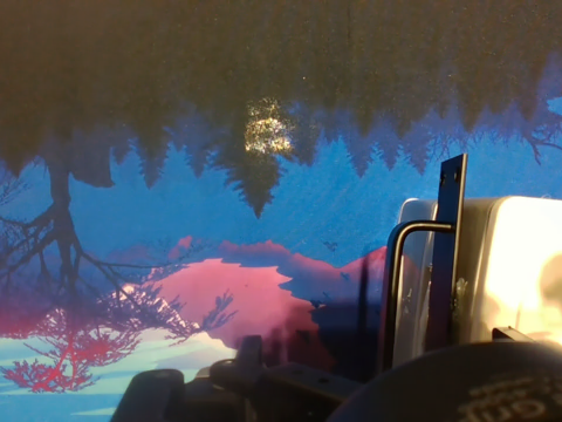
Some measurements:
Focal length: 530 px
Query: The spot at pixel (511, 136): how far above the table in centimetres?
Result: About 0.0 cm.
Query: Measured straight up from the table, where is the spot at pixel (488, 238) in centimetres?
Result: About 19.4 cm.
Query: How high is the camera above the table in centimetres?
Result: About 42.7 cm.
